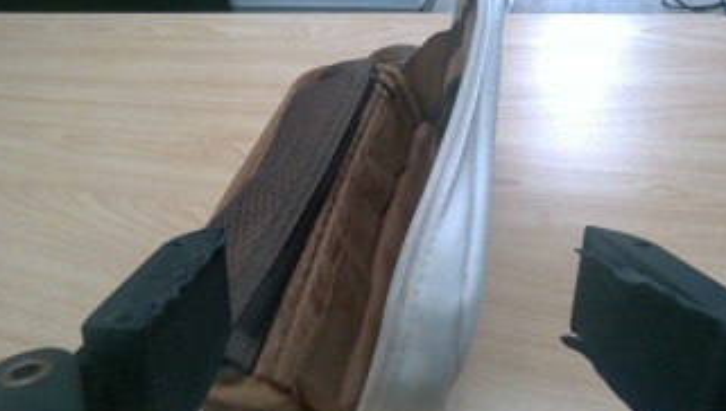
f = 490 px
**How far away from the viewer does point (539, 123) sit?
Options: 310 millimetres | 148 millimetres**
310 millimetres

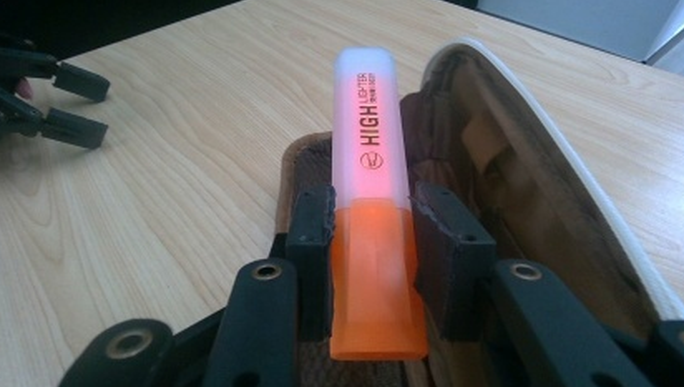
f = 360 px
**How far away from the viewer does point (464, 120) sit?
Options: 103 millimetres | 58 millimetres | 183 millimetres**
183 millimetres

